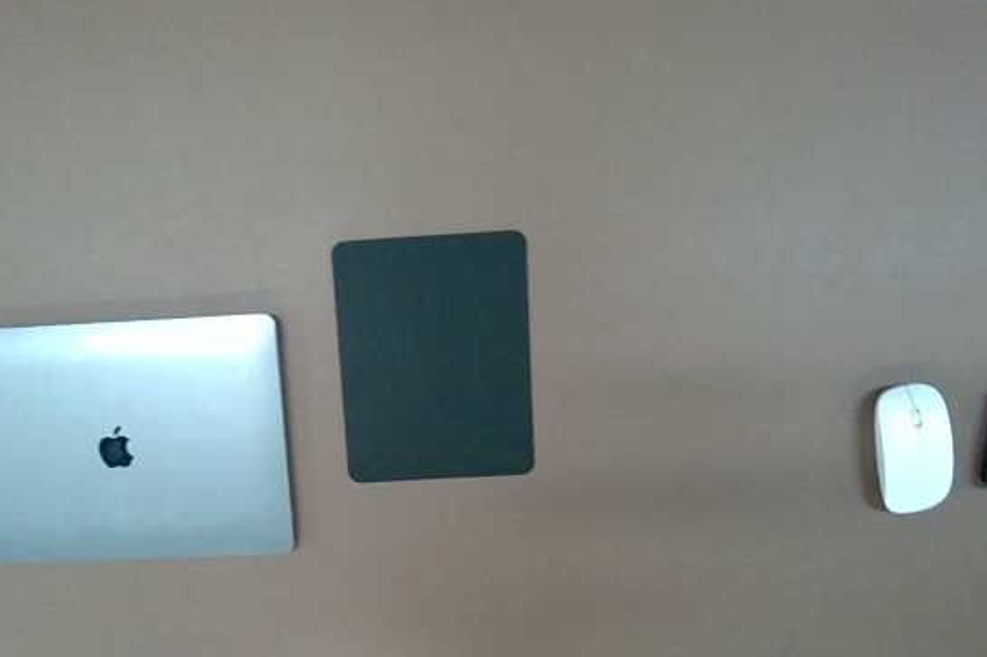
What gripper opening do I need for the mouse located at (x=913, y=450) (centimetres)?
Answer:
6.3
